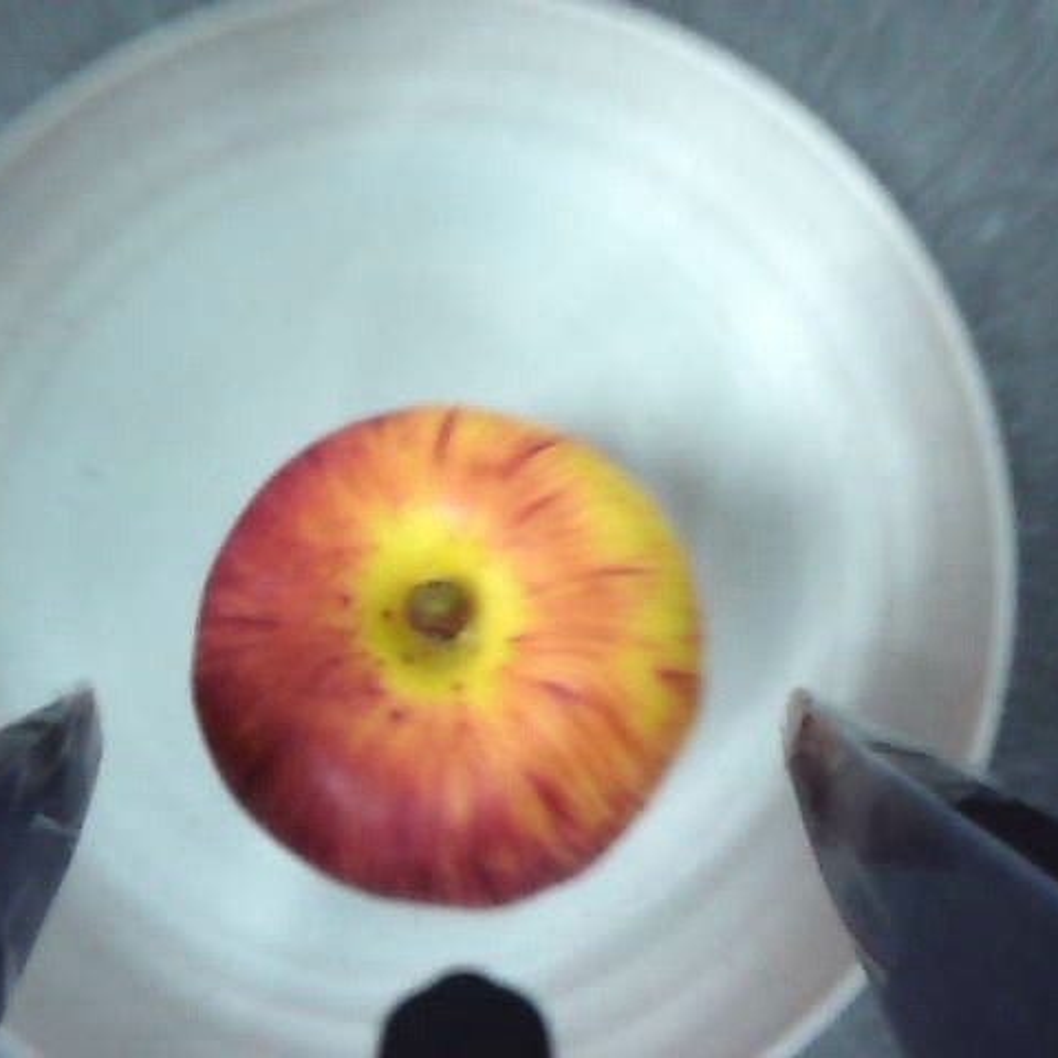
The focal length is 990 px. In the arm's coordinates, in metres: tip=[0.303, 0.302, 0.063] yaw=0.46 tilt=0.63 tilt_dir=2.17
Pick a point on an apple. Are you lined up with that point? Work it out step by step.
Apple: at (444, 649)
Spot straight below the gripper: (448, 717)
Gap right in the picture ≈ 0.000 m
Gap up in the picture ≈ 0.007 m
Picture right, in the arm's axes = (cos(yaw), sin(yaw)) = (cos(0.46), sin(0.46)) = (0.896, 0.444)
Picture up, in the arm's axes = (-sin(yaw), cos(yaw)) = (-0.444, 0.896)
Move = gap right × picture right + gap up × picture up = 0.000 × (0.896, 0.444) + 0.007 × (-0.444, 0.896) = (-0.003, 0.006) m
Goal = tip + move = (0.303, 0.302) + (-0.003, 0.006) = (0.300, 0.308) m
Length of the move = √((-0.003)² + 0.006²) = 0.007 m
Lined up (within 0.02 m)? 0.007 < 0.02, so yes
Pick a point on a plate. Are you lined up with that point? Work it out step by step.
Plate: at (391, 221)
Spot straight below the gripper: (448, 717)
Gap right in the picture ≈ -0.017 m
Gap up in the picture ≈ 0.102 m
Picture right, in the arm's axes = (cos(yaw), sin(yaw)) = (cos(0.46), sin(0.46)) = (0.896, 0.444)
Picture up, in the arm's axes = (-sin(yaw), cos(yaw)) = (-0.444, 0.896)
Move = gap right × picture right + gap up × picture up = -0.017 × (0.896, 0.444) + 0.102 × (-0.444, 0.896) = (-0.061, 0.084) m
Goal = tip + move = (0.303, 0.302) + (-0.061, 0.084) = (0.242, 0.386) m
Length of the move = √((-0.061)² + 0.084²) = 0.104 m
Lined up (within 0.02 m)? 0.104 ≥ 0.02, so no
